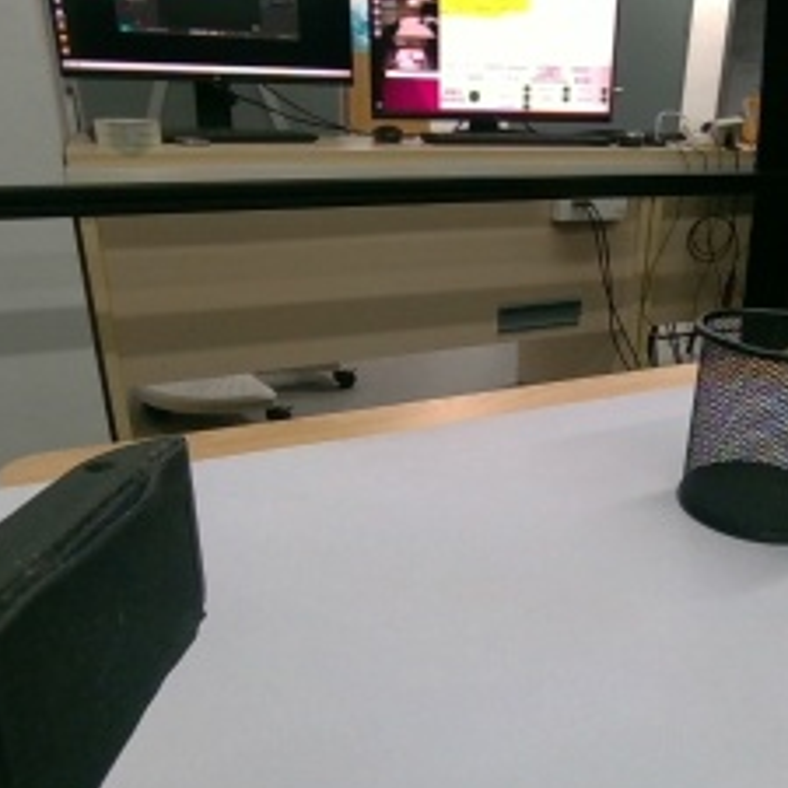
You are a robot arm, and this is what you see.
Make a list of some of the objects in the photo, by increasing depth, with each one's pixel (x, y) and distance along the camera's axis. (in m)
- black keyboard: [485, 138], 1.765 m
- office chair: [232, 394], 1.984 m

